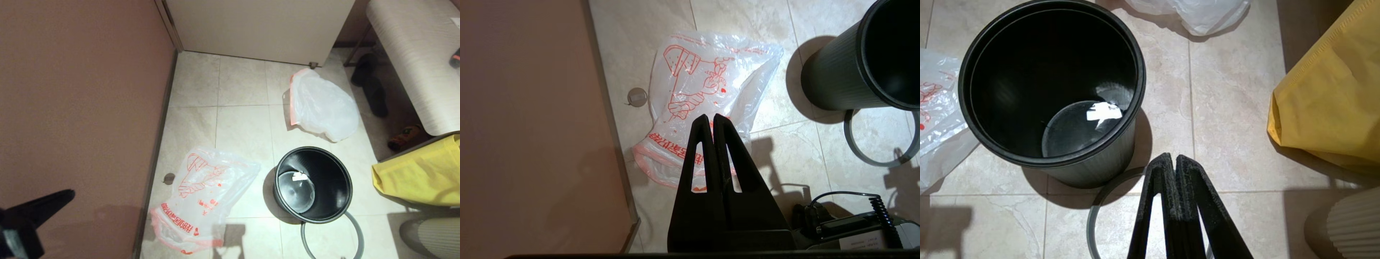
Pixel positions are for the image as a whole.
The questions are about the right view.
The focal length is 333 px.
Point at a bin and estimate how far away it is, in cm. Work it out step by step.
Location: (986, 52)
Edge pixels: (967, 49), (1136, 116)
Size in pixels = sqrt((1136 - 967)^2 + (116 - 49)^2) = 182 px
Actual size ≈ 26.2 cm
Distance from the camera = focal length * actual size / size in pixels = 333 * 26.2 / 182 = 47.9 cm
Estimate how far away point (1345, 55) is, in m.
0.477
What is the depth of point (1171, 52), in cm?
74.9
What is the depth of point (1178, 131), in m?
0.706
